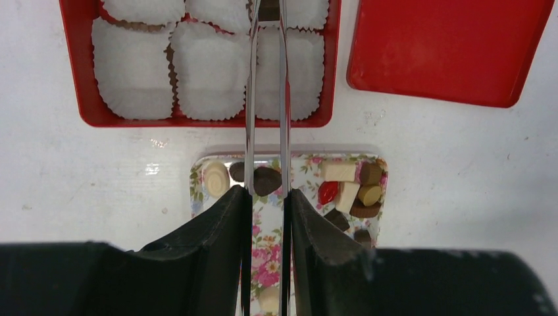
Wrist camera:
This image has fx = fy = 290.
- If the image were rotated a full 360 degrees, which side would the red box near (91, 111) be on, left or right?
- left
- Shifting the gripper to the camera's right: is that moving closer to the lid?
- yes
